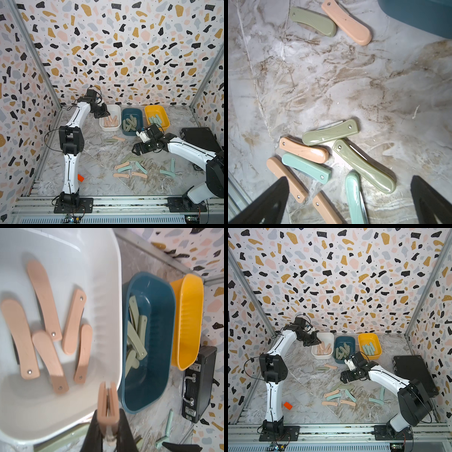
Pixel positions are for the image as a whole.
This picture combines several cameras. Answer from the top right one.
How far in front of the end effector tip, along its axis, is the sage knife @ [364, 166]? 6.0 centimetres.
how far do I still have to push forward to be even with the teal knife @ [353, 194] 4.8 centimetres.
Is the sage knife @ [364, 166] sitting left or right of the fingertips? Right.
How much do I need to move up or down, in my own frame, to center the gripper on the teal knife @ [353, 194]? Down: 9.0 centimetres.
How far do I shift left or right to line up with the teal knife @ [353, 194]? Right: 0.3 centimetres.
